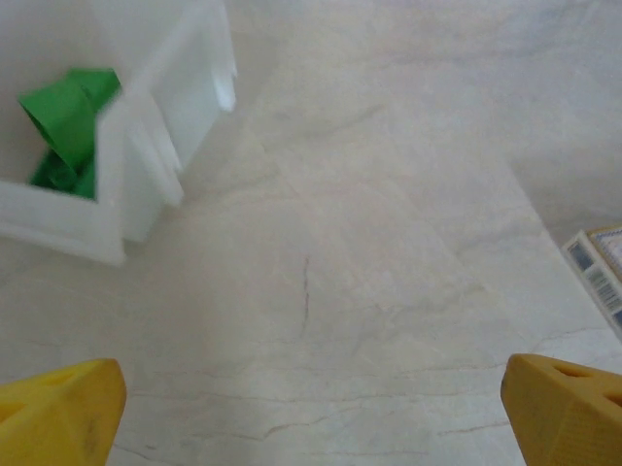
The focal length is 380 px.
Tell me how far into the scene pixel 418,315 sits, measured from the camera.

Close to 19.1 cm.

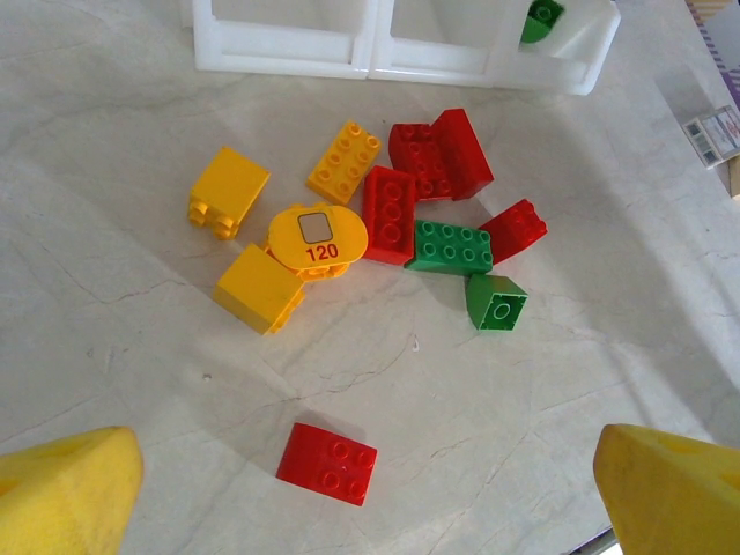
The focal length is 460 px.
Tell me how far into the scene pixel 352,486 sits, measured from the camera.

Close to 24.9 cm.

